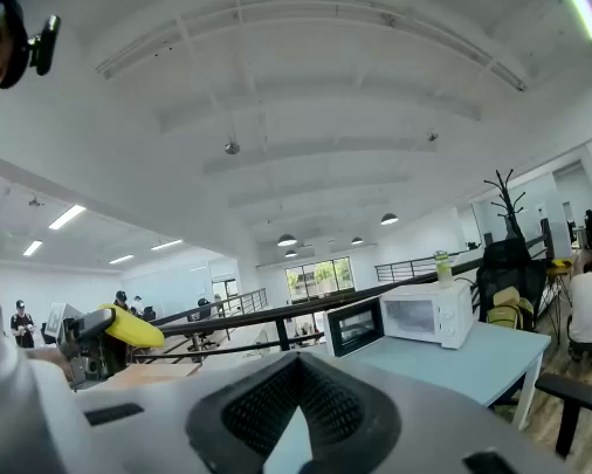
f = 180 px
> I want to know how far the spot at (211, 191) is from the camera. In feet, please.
13.2 feet
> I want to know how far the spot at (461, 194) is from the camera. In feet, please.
11.0 feet
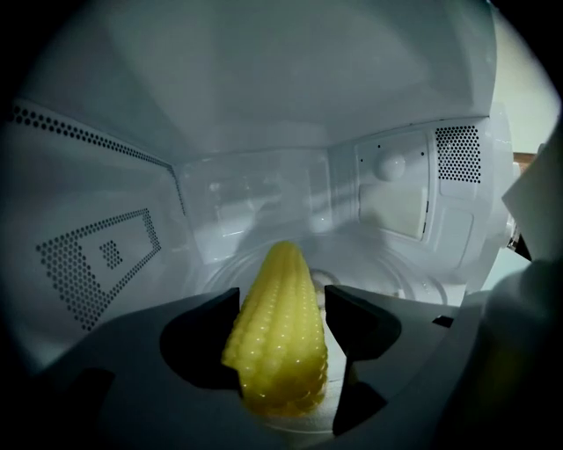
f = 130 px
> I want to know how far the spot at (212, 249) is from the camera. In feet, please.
0.7 feet
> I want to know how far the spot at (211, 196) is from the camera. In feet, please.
0.7 feet
